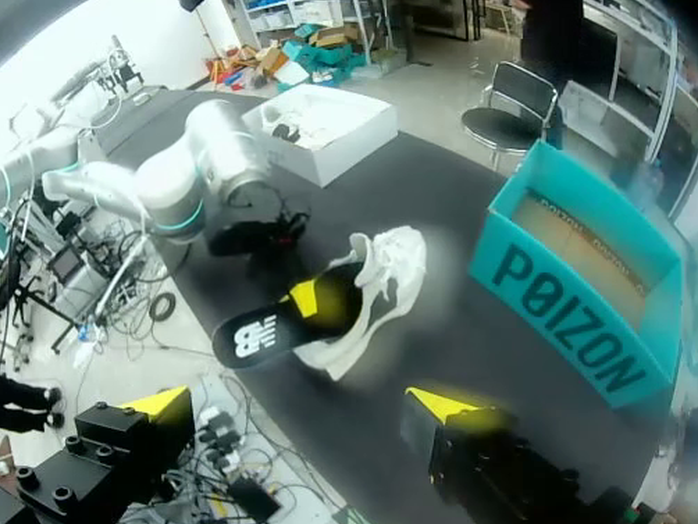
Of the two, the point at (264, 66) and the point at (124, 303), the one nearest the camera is the point at (124, 303).
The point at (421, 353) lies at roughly 0.43 metres from the camera.
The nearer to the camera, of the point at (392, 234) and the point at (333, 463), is the point at (333, 463).
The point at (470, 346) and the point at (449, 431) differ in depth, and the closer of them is the point at (449, 431).
